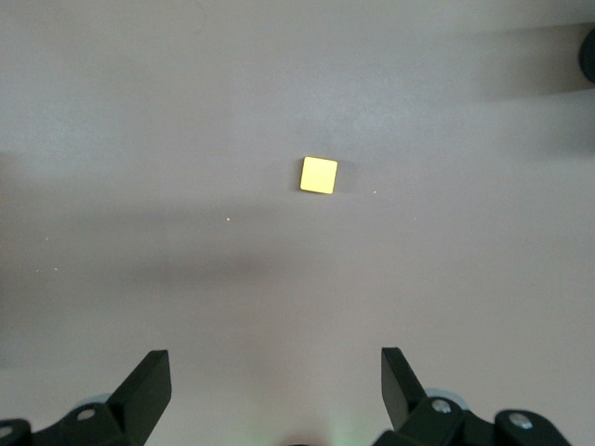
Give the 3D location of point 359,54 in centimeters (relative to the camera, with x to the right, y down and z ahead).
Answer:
(9.1, -25.9, 54.4)

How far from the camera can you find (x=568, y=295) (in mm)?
619

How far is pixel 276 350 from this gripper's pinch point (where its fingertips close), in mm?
514

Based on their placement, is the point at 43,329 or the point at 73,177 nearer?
the point at 73,177

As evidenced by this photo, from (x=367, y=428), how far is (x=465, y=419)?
674 mm

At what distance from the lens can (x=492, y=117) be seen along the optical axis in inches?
22.05

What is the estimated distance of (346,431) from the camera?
0.682 meters

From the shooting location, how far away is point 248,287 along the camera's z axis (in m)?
0.624

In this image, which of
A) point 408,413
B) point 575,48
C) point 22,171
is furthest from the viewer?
point 22,171

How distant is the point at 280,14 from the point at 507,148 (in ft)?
1.344

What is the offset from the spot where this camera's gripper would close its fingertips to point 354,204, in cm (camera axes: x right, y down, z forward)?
(10.1, -9.2, 42.9)

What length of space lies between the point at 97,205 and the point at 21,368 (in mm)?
353

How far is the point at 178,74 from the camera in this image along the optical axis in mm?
553

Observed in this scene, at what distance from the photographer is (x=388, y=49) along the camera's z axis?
54.2 centimetres

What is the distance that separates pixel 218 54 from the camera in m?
0.546

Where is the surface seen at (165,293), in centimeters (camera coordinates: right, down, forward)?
(-23.6, 12.0, 62.7)

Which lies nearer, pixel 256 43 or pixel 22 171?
pixel 256 43

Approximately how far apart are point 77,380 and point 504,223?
814 mm

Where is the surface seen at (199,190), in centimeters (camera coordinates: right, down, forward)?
(-16.5, -5.5, 59.0)

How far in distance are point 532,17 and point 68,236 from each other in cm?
81.3

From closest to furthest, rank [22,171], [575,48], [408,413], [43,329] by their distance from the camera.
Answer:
1. [408,413]
2. [575,48]
3. [22,171]
4. [43,329]

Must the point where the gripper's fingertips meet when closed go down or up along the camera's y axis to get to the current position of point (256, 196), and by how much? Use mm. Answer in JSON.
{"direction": "up", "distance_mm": 106}

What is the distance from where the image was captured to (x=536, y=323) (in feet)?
2.072

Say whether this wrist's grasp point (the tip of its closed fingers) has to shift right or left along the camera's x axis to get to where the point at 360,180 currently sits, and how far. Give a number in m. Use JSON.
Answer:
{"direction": "right", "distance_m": 0.109}

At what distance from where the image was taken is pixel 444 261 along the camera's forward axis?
61.0 centimetres

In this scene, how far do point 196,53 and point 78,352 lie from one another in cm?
56.6
